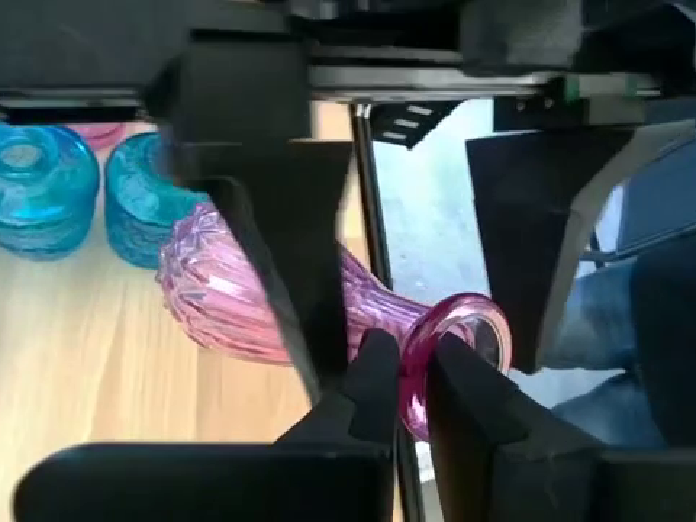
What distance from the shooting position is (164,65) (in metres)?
0.064

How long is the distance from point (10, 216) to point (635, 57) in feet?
0.914

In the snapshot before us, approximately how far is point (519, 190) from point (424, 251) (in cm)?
153.1

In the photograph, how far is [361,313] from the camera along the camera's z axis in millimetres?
115

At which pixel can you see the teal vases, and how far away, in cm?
(25, 181), 24.3 cm

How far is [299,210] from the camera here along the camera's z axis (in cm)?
8.8

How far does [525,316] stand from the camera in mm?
136

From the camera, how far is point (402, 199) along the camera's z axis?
1.690m

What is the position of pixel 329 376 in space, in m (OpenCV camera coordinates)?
(-0.004, 0.026, 0.105)

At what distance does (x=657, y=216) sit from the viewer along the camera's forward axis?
2.022 meters

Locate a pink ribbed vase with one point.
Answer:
[257,297]

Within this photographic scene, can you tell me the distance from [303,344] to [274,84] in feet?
0.172

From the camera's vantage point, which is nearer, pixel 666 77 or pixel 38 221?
pixel 666 77

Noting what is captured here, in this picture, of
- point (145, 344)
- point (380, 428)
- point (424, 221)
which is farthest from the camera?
point (424, 221)

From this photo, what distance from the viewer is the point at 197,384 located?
0.326 meters

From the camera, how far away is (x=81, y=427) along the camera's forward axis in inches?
11.34

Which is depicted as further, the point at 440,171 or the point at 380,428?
the point at 440,171

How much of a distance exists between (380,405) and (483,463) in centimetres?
1.6

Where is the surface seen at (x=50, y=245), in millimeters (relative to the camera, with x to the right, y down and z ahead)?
(-176, -9, 282)
